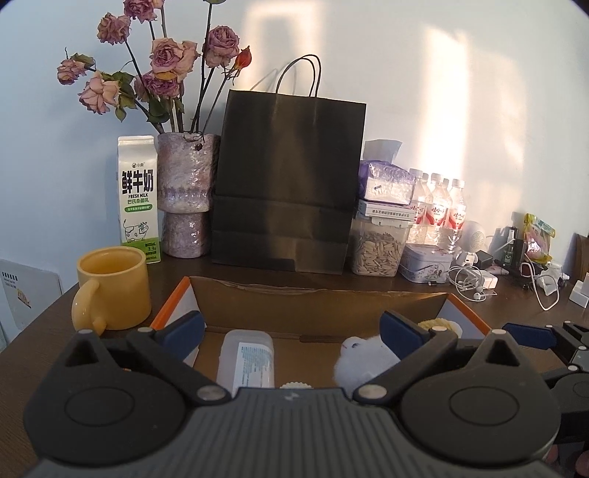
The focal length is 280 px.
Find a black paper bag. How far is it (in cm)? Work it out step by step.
Position in the image: (287, 184)
Edges: (219, 153), (358, 169)
Size in the image = √((358 − 219)² + (169 − 153)²) = 140 px
Physical size ≈ 25.1 cm
Distance = focal length × physical size / size in the image = 280 × 25.1 / 140 = 50.2 cm
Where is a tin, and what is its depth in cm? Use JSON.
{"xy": [425, 263], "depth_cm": 51.7}
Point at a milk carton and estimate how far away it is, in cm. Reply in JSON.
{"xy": [139, 199], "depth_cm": 42.1}
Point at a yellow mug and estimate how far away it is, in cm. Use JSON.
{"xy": [114, 286], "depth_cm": 25.9}
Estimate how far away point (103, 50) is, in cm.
44.9
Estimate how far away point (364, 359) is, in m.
0.202
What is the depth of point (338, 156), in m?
0.469
